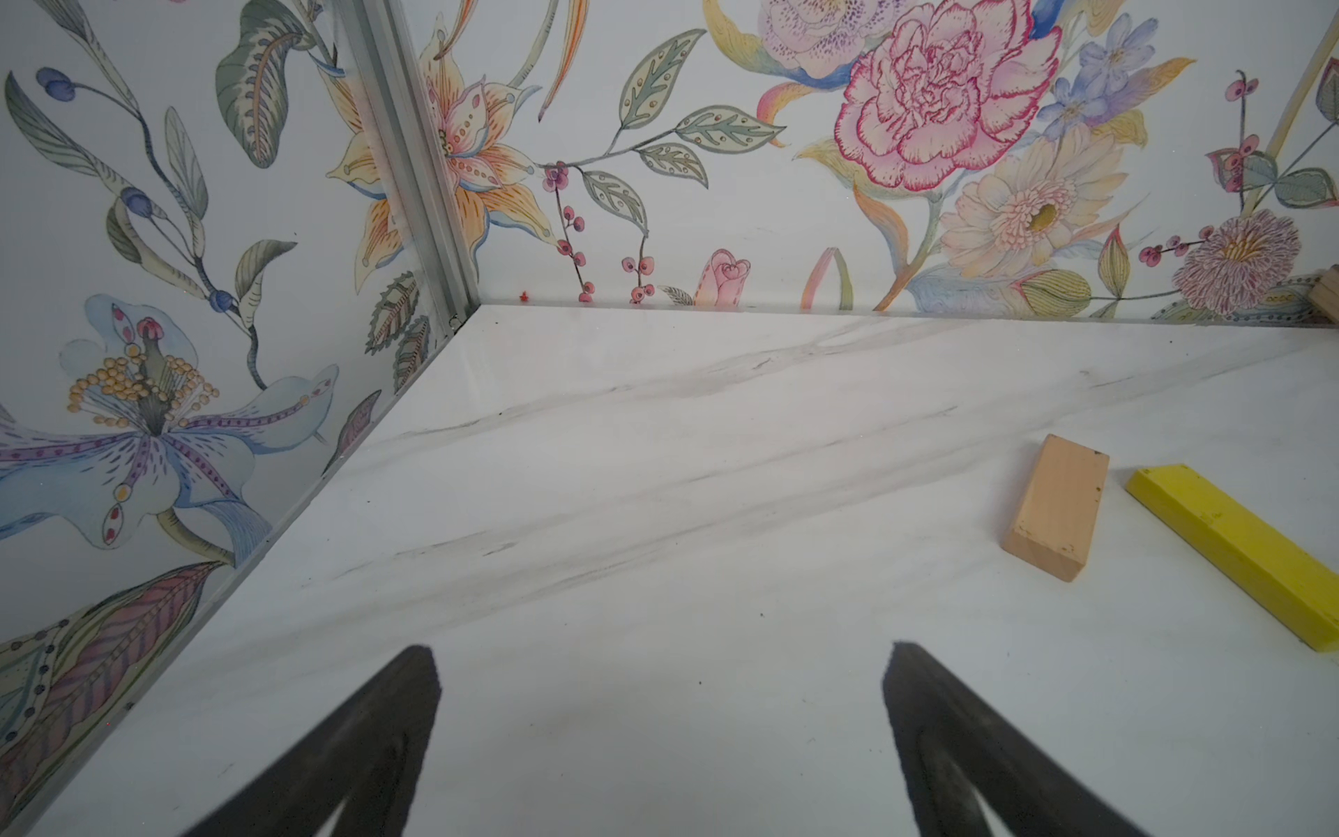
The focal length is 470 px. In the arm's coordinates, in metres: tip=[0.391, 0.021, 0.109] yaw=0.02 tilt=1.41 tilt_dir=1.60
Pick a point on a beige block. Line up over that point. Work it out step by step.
Beige block: pixel (1059, 508)
Going straight down, the gripper lands at: (673, 835)
Error right in the picture ≈ 0.194 m
Error up in the picture ≈ 0.113 m
Picture right, in the arm's axes = (cos(yaw), sin(yaw)) = (cos(0.02), sin(0.02)) = (1.000, 0.020)
Picture up, in the arm's axes = (-sin(yaw), cos(yaw)) = (-0.020, 1.000)
Move = error right × picture right + error up × picture up = 0.194 × (1.000, 0.020) + 0.113 × (-0.020, 1.000) = (0.192, 0.117) m
Target = tip + move = (0.391, 0.021) + (0.192, 0.117) = (0.583, 0.138) m
Length of the move = √(0.192² + 0.117²) = 0.225 m
Lined up already (within 0.02 m)? 0.225 ≥ 0.02, so no
